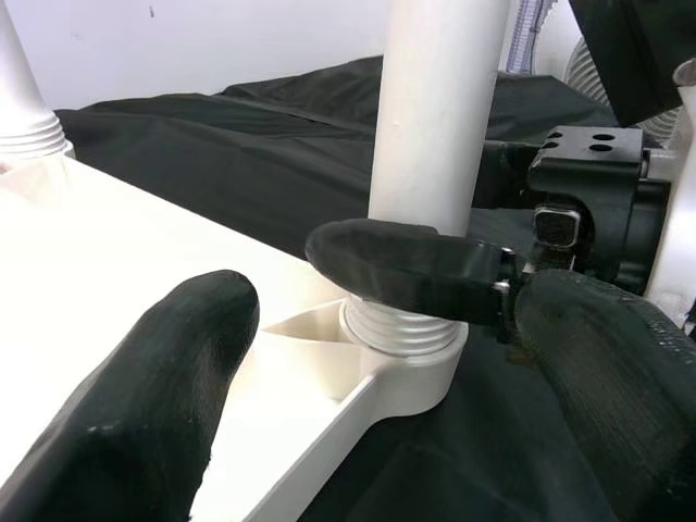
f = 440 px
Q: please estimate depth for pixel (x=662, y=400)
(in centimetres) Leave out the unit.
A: 5.9
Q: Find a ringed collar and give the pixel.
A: (x=398, y=333)
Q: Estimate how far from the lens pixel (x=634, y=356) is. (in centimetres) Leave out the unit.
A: 6.4
